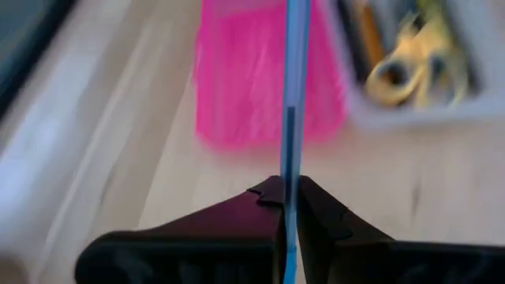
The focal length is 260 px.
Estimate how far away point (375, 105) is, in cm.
22.9
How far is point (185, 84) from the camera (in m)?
0.29
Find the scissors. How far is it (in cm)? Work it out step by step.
Pixel: (405, 75)
Edges: (396, 44), (467, 86)
Span in pixels = √((467 - 396)² + (86 - 44)²) = 82 px
Real span ≈ 7.2 cm
Depth = focal length · real span / span in pixels = 260 · 7.2 / 82 = 22.8 cm
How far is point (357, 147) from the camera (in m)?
0.23
